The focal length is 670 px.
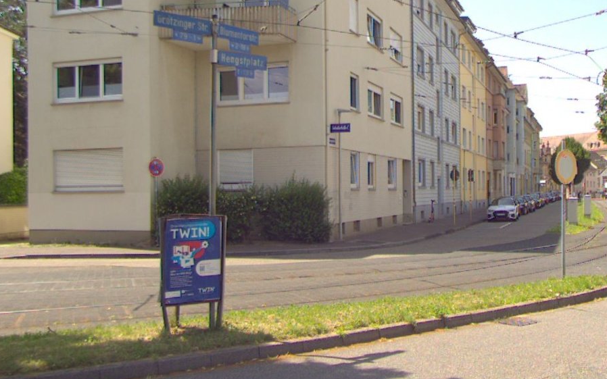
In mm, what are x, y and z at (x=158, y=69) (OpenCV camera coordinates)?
(-4969, -4018, 23495)

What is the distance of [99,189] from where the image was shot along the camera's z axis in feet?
77.3

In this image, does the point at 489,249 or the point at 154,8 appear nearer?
the point at 154,8

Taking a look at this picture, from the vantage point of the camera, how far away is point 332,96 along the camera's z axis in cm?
2451

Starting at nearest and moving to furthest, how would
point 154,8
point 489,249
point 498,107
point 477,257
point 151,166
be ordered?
point 154,8, point 477,257, point 489,249, point 151,166, point 498,107

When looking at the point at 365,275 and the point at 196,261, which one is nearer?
the point at 196,261

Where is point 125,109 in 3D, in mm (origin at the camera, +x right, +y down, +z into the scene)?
(-5993, -2634, 23118)

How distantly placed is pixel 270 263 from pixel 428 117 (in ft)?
86.3

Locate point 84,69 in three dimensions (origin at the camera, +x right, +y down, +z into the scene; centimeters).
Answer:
(-764, -404, 2398)

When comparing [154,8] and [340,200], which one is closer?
[154,8]

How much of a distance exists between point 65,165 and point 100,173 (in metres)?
1.49

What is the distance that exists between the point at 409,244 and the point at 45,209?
13.0 m

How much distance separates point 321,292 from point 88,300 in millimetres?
3812

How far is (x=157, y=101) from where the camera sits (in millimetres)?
23434

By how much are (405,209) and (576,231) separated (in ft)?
36.0

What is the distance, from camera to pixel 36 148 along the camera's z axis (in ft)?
80.9

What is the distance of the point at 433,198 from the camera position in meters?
40.9

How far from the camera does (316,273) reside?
13.9 m

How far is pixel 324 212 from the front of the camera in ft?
77.0

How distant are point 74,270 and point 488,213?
3069cm

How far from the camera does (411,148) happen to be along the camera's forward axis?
35.4 meters

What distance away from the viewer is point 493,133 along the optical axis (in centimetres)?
6603

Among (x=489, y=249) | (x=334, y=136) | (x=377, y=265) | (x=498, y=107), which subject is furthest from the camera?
(x=498, y=107)
